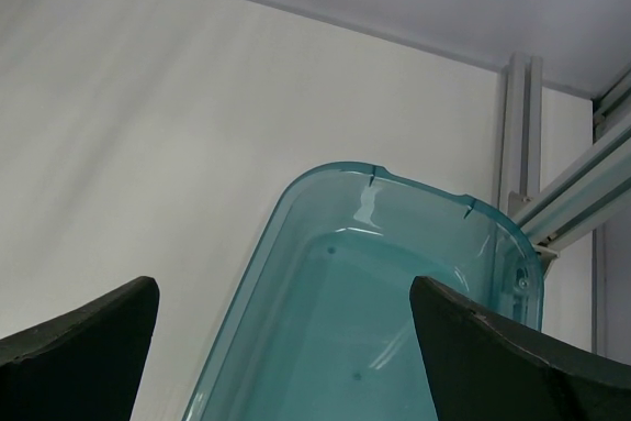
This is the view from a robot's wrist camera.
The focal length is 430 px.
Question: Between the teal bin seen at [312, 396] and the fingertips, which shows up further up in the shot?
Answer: the fingertips

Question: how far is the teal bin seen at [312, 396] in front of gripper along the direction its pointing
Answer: 0.058 metres

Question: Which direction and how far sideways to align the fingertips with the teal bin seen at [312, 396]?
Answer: right by 0.021 metres

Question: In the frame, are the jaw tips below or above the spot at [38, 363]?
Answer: above

